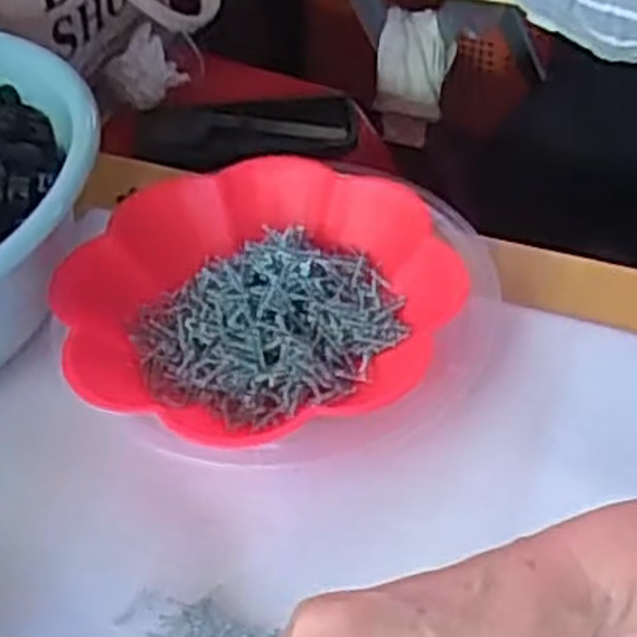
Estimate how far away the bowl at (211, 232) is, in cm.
51.3
